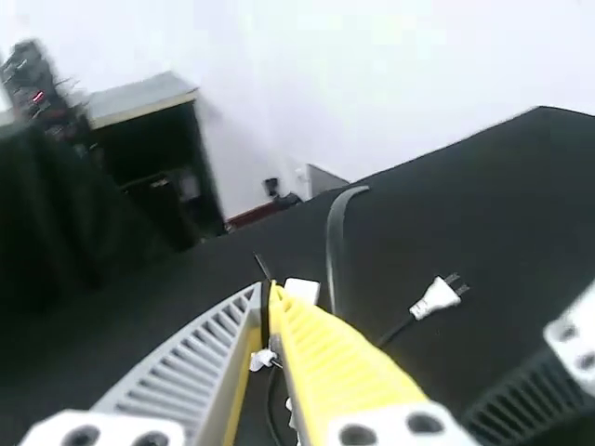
**Question:** is the surface at (x=57, y=329) nearer to camera compared to the dark cabinet at pixel (x=150, y=158)
Reply YES or NO.
**Answer:** YES

**Question:** Can you tell if the surface at (x=527, y=116) is more than 1 meter away from the camera? Reply YES or NO.
**Answer:** NO

**Question:** Kindly provide the distance between the dark cabinet at pixel (x=150, y=158) and the surface at (x=264, y=115). I need it in m. Answer in a sentence.
**Answer:** The distance separating the dark cabinet at pixel (x=150, y=158) and the surface at (x=264, y=115) is roughly 0.46 meters.

**Question:** Distance of the surface at (x=430, y=279) from the lens (m)? Answer in a sentence.
**Answer:** From where the picture was taken, the surface at (x=430, y=279) is about 0.38 meters away.

**Question:** How far off is the surface at (x=264, y=115) from whoever took this picture (m)? Answer in a sentence.
**Answer:** Measured from the camera, the surface at (x=264, y=115) is 1.62 meters away.

